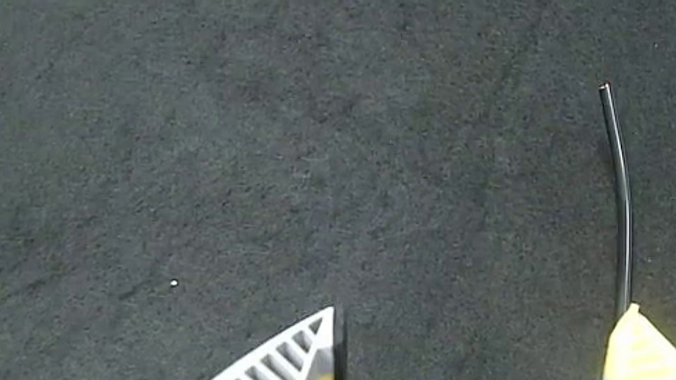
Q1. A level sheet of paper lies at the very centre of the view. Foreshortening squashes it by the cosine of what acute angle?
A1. ~27°.

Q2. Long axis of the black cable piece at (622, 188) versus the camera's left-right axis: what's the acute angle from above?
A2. ~84°.

